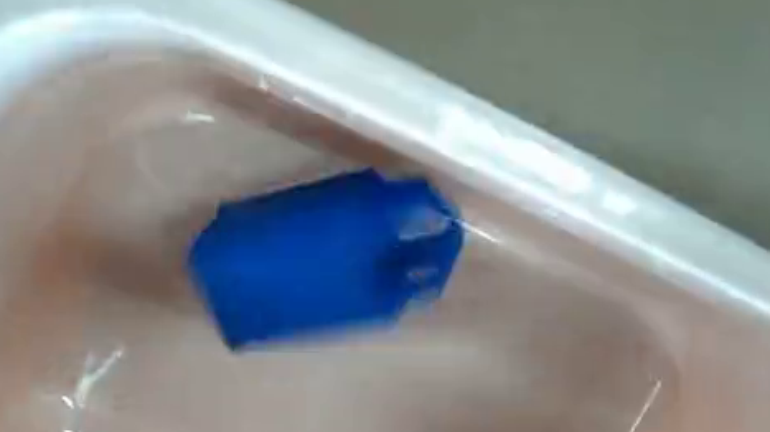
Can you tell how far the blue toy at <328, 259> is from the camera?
24.6 cm.
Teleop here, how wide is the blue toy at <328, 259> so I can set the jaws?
6.1 cm.
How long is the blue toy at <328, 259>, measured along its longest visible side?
11.1 cm.
